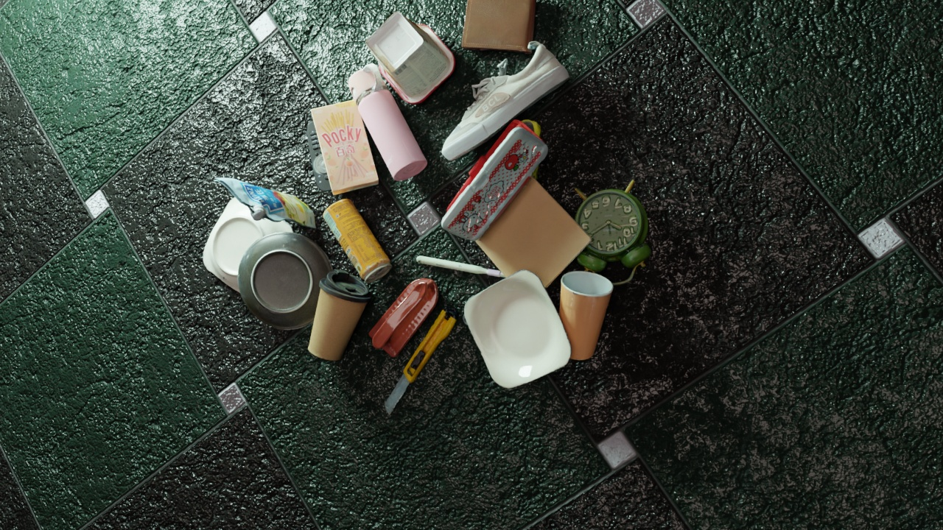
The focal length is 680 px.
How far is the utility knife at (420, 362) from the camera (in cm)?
115.8
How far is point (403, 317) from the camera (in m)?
1.109
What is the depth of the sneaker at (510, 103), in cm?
110.4
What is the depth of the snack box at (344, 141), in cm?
119.8
